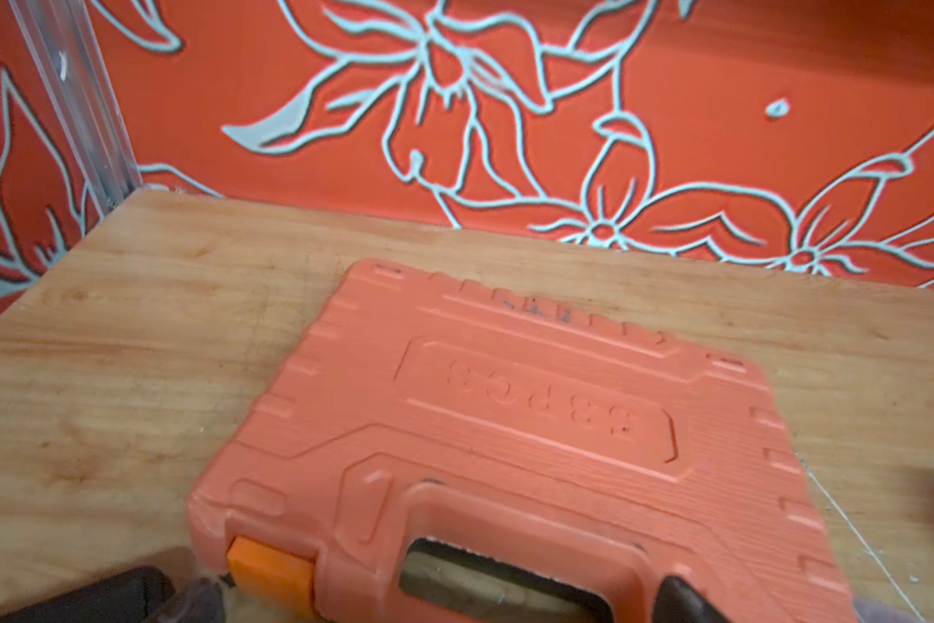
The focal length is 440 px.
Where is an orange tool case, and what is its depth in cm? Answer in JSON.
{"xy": [527, 432], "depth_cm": 20.8}
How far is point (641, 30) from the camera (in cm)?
34.7
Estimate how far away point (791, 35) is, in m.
0.344
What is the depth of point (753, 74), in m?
0.362
